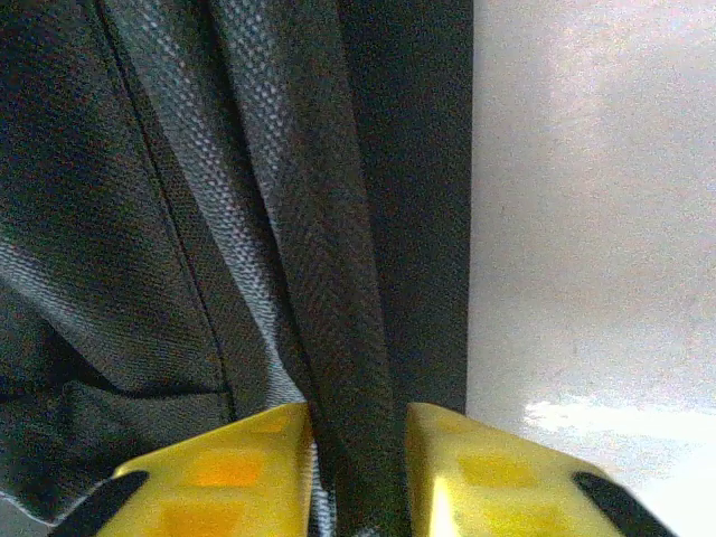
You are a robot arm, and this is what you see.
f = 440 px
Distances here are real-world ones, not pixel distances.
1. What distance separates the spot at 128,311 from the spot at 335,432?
2.3 inches
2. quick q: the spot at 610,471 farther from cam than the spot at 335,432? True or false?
true
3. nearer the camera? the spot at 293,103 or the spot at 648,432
the spot at 293,103
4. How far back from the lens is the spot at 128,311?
4.1 inches
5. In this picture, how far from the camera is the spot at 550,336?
4.4 inches
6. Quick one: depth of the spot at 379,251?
4.0 inches
